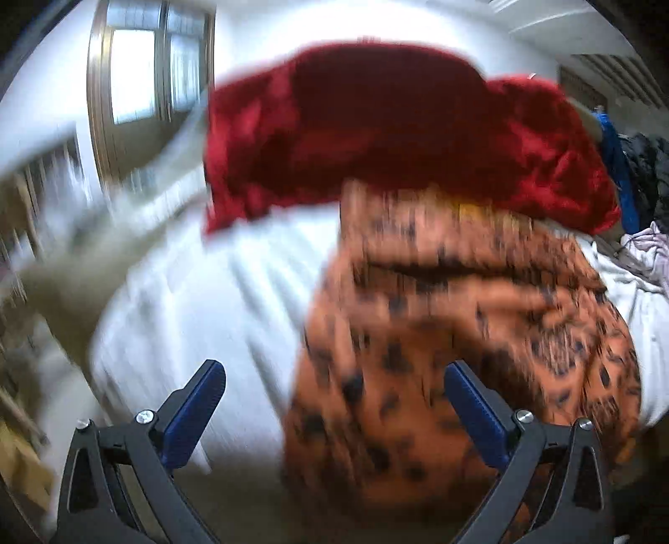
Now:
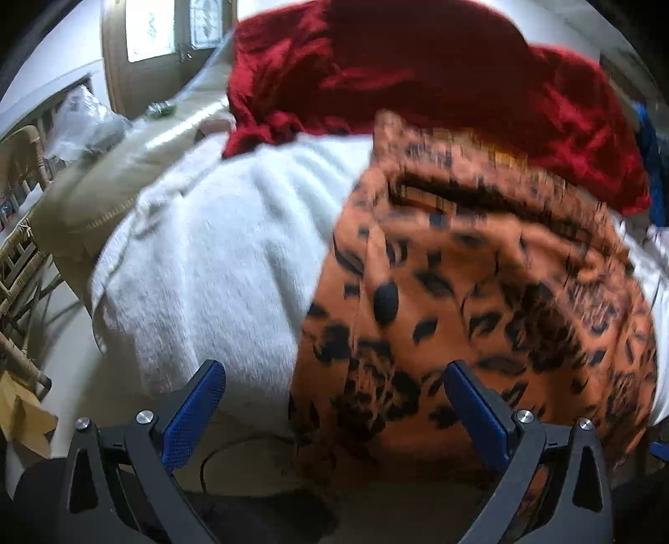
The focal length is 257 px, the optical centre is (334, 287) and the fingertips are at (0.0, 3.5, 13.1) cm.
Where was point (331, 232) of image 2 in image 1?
[303, 325]
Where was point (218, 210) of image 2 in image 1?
[203, 305]
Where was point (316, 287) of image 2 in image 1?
[295, 380]
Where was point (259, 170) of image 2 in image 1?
[237, 260]
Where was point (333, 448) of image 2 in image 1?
[322, 503]
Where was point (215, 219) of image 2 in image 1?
[202, 314]
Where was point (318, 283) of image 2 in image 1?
[296, 376]
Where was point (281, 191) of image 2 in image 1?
[258, 284]
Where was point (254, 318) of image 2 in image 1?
[245, 409]
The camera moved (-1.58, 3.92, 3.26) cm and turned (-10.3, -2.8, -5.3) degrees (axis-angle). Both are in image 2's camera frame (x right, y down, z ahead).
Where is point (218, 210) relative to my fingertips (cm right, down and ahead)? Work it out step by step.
In image 1: (203, 305)
Lens distortion: too large to triangulate
Depth by eye ≈ 25.5 cm
Right of the camera ≈ -12.8 cm
Down from the camera ≈ -8.6 cm
Offset = (right, down, depth) − fingertips = (-12.8, -8.6, 25.5) − (0.0, 3.5, 13.1) = (-12.8, -12.1, 12.4) cm
Would closing now pinch that exact spot? no
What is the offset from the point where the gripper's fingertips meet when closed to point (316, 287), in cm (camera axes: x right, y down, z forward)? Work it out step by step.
In image 1: (295, 380)
Lens distortion: too large to triangulate
Depth by eye ≈ 20.5 cm
Right of the camera = (x − centre x) × depth / focal length = (316 − 334) × 20.5 / 257 = -1.4 cm
Down from the camera = (y − centre y) × depth / focal length = (287 − 287) × 20.5 / 257 = 0.0 cm
Offset = (right, down, depth) − fingertips = (-1.4, 0.0, 20.5) − (0.0, 3.5, 13.1) = (-1.4, -3.5, 7.4) cm
Would closing now pinch that exact spot? no
